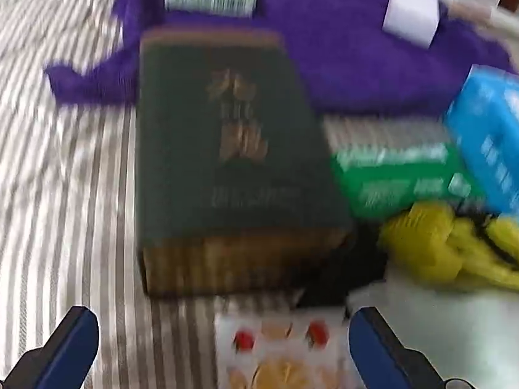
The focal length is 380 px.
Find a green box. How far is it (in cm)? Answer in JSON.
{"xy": [404, 172], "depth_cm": 22.8}
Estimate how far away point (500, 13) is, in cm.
40.4
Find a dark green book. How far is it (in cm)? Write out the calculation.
Position in the image: (232, 159)
Edge pixels: (135, 163), (331, 155)
Span in the image = sqrt((331 - 135)^2 + (163 - 155)^2) = 196 px
Actual span: about 7.6 cm
Depth = focal length * actual span / span in the image = 380 * 7.6 / 196 = 14.7 cm
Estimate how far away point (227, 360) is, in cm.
15.4
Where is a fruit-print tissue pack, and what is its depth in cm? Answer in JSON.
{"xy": [284, 384], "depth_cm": 14.8}
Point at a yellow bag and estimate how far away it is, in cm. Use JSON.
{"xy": [466, 246], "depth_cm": 16.0}
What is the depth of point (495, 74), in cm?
22.2
